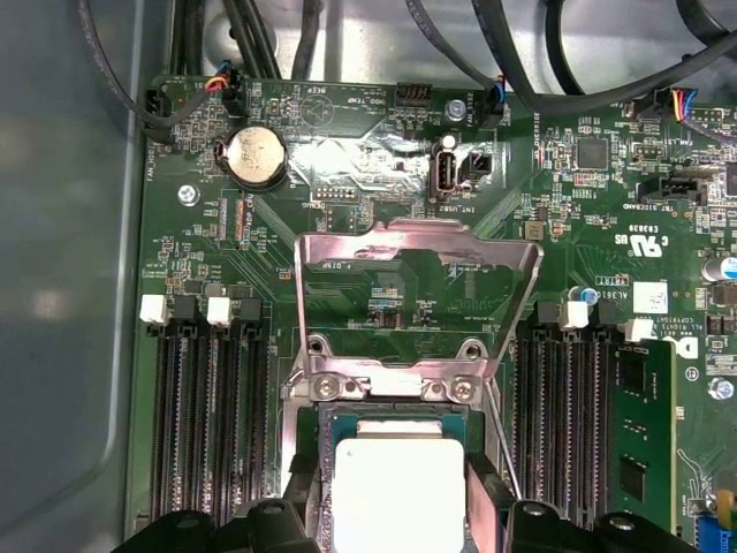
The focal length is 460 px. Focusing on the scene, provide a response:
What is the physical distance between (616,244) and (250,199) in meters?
0.134

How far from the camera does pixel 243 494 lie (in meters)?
0.155

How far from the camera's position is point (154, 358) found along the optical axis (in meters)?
0.155

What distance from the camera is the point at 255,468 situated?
15.5cm

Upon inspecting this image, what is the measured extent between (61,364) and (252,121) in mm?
99

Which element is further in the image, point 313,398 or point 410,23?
point 410,23

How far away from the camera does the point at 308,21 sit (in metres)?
0.181

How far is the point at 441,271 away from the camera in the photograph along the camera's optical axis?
0.164m

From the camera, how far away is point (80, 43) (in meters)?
0.124

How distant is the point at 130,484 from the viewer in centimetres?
15.3

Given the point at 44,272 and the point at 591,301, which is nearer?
the point at 44,272

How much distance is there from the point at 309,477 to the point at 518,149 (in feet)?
0.436

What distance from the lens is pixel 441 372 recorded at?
0.498ft

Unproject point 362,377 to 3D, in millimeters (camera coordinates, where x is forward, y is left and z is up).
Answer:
(153, 1, -32)

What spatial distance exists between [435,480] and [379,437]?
22 mm

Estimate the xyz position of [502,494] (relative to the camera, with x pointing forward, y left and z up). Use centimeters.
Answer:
(11.8, -3.6, -5.6)

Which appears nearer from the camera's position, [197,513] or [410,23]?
[197,513]

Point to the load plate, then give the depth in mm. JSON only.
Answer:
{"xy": [415, 289], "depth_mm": 163}
